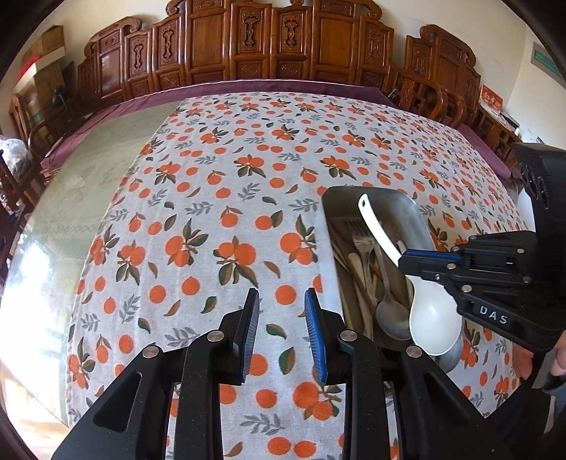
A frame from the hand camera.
**Question:** Please report the distance between the lens and the metal spoon @ column 391, row 318. Round it.
**Answer:** ~20 cm

**Question:** From where this photo was taken, how far away is pixel column 280, row 130? Round it.
**Answer:** ~39 cm

**Question:** How far from the metal spoon @ column 391, row 318 is the white tablecloth @ column 219, row 198? Round it.
**Answer:** ~26 cm

**Question:** depth of the white tablecloth @ column 219, row 198
Round it.
**Answer:** ~28 cm

**Question:** Depth of the long table @ column 106, row 184 from the viewer? Round it.
**Answer:** ~30 cm

**Question:** What distance is there between pixel column 284, row 101 and pixel column 131, row 143? Round it.
**Answer:** ~40 cm

**Question:** Determine whether pixel column 349, row 157 is located at a distance greater than 70 cm from the camera. True or false?
**Answer:** false

